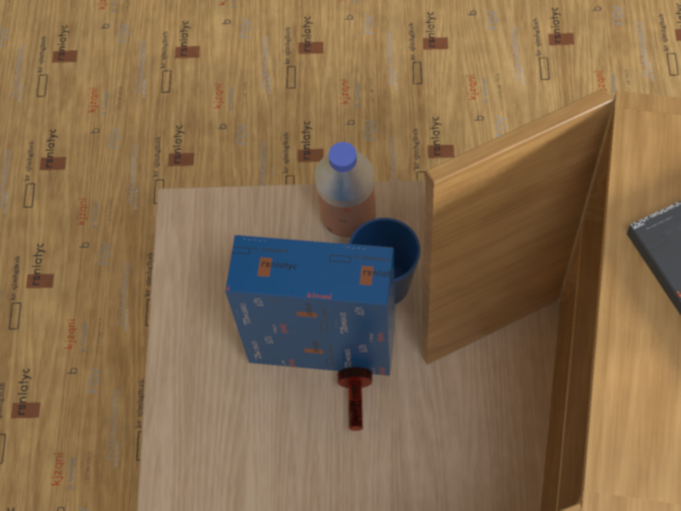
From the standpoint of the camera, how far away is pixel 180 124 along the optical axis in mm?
2350

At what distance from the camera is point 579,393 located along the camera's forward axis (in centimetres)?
110.8

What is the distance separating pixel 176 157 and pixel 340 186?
41.23 inches

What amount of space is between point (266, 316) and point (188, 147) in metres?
1.143

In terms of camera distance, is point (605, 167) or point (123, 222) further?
point (123, 222)

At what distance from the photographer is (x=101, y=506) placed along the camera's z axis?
2032 mm

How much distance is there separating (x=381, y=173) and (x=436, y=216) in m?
1.251

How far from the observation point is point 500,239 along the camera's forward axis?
1148 millimetres

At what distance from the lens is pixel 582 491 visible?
87.6cm

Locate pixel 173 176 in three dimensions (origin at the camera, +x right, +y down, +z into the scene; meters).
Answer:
(-0.315, -0.148, 2.301)

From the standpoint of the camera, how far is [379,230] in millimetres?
1352

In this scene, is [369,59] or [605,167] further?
[369,59]

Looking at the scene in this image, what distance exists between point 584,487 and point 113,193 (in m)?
1.569

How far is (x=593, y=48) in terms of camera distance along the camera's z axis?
237.9 cm

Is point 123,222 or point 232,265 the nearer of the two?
point 232,265

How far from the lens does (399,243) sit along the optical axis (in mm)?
1365

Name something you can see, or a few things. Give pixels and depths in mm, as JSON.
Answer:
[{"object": "bolt", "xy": [355, 393], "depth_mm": 1318}, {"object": "box", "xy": [313, 303], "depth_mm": 1193}]

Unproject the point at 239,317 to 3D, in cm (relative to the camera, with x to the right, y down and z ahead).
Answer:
(-10.3, 6.3, 124.7)
